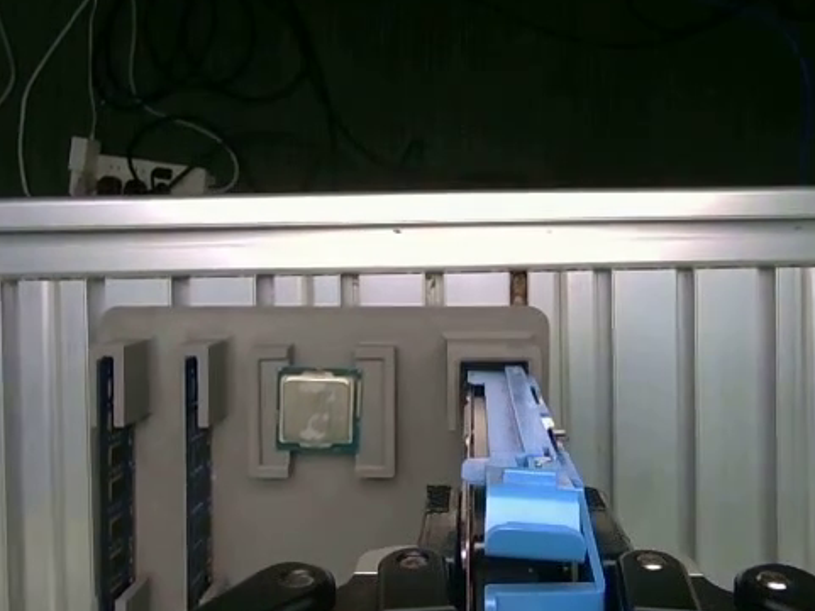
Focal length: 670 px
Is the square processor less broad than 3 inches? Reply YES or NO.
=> YES
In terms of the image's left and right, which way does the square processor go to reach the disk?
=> Right
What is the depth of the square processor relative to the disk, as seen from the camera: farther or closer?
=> Farther
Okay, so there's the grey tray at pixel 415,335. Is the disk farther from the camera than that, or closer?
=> Closer
